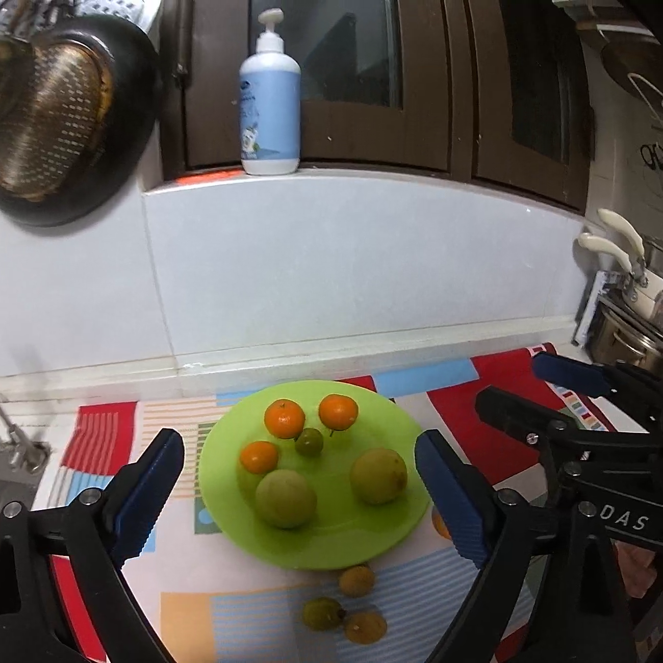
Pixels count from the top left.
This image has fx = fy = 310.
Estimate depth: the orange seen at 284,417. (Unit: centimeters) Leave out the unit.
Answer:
30.5
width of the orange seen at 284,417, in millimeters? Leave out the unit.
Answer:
41
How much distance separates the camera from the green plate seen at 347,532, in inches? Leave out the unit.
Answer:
8.8
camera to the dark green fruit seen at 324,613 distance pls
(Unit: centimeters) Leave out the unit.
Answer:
15.5
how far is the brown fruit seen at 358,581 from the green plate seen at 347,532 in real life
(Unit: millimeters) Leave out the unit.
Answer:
48
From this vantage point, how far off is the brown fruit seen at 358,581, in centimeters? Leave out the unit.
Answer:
17.7
